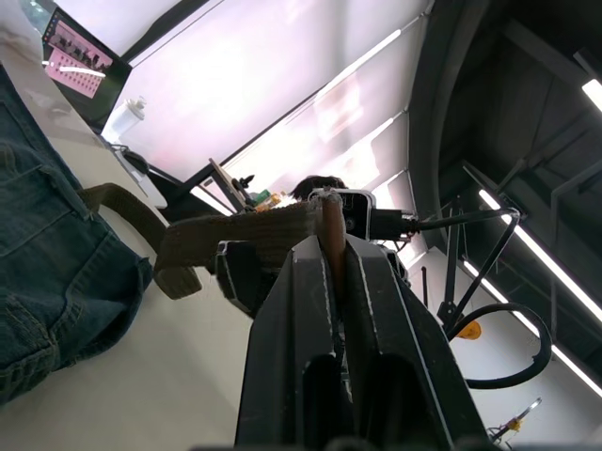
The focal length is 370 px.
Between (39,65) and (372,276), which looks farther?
(39,65)

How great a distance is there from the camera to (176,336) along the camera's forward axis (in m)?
0.37

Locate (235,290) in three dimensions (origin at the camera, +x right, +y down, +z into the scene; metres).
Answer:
(-0.031, 0.031, 0.181)

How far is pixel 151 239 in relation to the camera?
48.0 centimetres

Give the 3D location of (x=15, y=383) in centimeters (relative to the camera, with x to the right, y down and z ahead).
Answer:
(-12.8, 7.1, 16.6)

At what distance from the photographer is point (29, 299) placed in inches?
7.64

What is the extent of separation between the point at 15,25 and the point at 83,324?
19.93 inches

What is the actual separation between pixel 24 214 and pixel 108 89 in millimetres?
953

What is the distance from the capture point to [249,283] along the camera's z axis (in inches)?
7.48

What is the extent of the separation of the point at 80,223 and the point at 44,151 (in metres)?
0.14

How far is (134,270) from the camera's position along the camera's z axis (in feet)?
1.10

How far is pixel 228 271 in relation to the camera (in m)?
0.18

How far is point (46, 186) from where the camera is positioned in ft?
0.98

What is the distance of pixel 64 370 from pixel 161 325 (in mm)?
139

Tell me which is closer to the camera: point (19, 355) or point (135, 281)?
point (19, 355)

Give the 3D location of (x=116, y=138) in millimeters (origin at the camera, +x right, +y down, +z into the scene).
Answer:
(-574, -275, 1154)

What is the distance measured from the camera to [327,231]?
0.09 metres

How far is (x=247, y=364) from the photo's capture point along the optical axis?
0.06 m

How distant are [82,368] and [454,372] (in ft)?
0.84

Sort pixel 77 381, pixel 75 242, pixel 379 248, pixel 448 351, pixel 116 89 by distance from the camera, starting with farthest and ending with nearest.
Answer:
pixel 116 89, pixel 75 242, pixel 77 381, pixel 379 248, pixel 448 351

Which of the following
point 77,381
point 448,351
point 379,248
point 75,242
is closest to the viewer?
point 448,351

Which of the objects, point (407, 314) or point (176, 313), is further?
point (176, 313)

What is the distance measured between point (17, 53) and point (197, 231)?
1.642 feet
